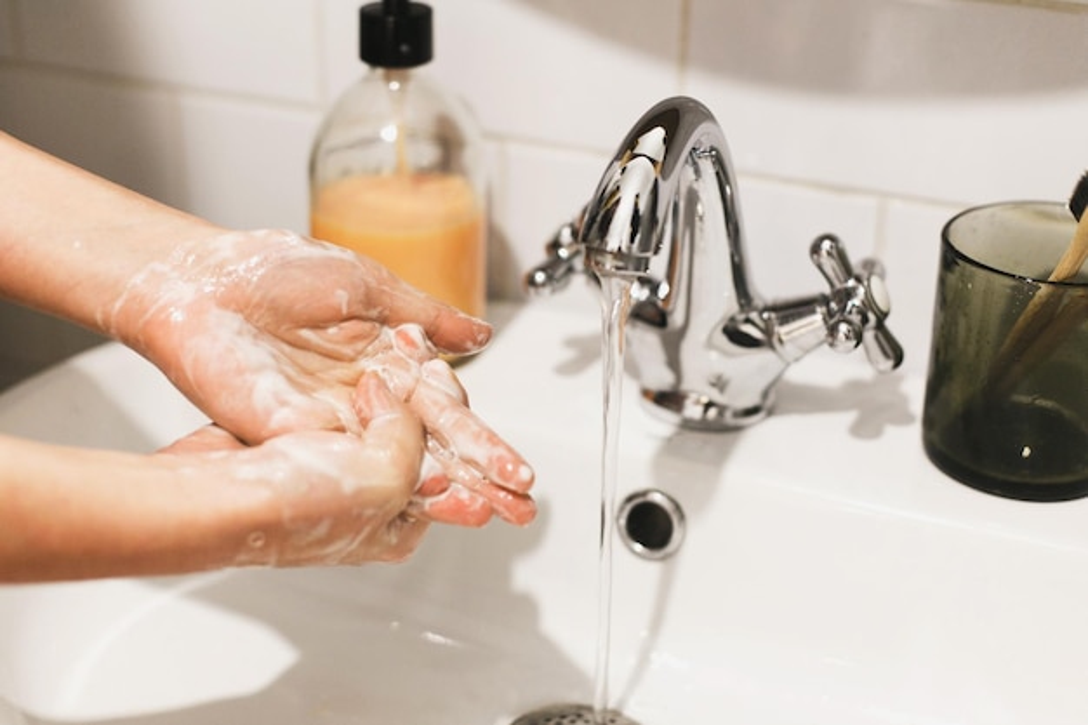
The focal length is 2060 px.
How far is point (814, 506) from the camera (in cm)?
79.0
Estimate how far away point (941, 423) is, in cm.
79.9
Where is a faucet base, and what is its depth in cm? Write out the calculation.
Position in the image: (701, 411)
Opposite edges: (643, 402), (769, 414)
Apparent span = √((769 - 643)² + (414 - 402)²) = 127 px
Actual span ≈ 5.1 cm
Distance from the camera = focal length · actual span / apparent span = 2060 · 5.1 / 127 = 82.7 cm
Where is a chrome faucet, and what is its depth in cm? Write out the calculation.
Position in the image: (706, 279)
Opposite edges: (605, 171), (880, 369)
Apparent span = √((880 - 605)² + (369 - 171)²) = 339 px
Actual span ≈ 13.1 cm
Distance from the camera = focal length · actual span / apparent span = 2060 · 13.1 / 339 = 79.6 cm
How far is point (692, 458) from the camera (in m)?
0.81
